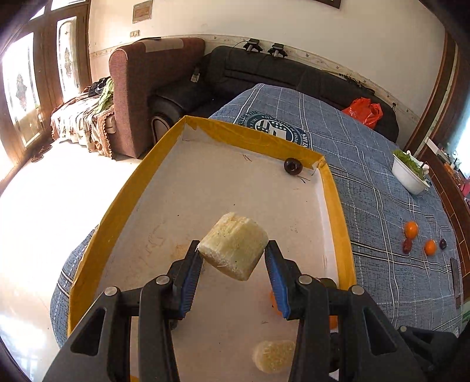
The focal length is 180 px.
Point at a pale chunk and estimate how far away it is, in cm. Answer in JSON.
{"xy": [232, 247], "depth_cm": 9.1}
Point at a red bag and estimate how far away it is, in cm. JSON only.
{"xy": [367, 113], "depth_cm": 80.2}
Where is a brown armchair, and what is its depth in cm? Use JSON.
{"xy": [141, 66], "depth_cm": 80.6}
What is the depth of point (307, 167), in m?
0.28
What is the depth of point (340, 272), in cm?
15.4
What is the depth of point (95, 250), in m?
0.11
